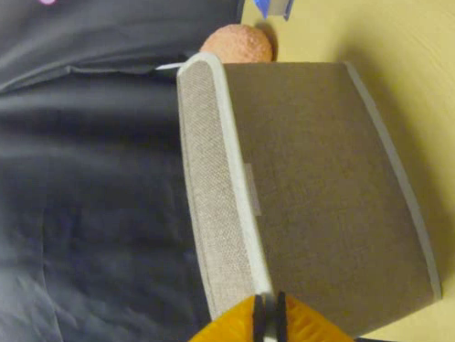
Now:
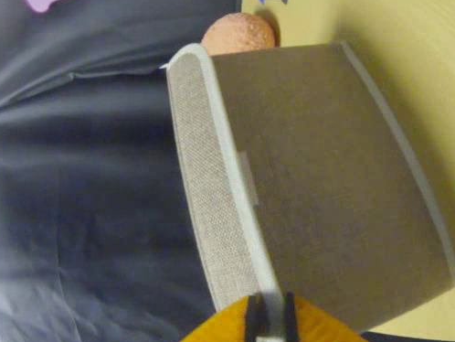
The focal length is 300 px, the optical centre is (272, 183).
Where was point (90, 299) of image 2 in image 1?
[73, 292]
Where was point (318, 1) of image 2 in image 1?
[320, 22]
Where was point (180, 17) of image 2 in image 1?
[180, 21]
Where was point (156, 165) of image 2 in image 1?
[144, 164]
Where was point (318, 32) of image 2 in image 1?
[321, 51]
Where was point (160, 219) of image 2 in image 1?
[144, 218]
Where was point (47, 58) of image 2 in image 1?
[47, 50]
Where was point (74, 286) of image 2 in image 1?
[55, 278]
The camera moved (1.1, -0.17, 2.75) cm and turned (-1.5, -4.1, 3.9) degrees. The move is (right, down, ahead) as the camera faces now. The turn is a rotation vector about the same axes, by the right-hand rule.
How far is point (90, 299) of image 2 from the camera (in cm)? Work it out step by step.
In image 1: (73, 292)
Lens distortion: too large to triangulate
Depth ≈ 54.8 cm
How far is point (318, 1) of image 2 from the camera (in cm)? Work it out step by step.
In image 1: (320, 22)
Lens distortion: too large to triangulate
Depth ≈ 28.9 cm
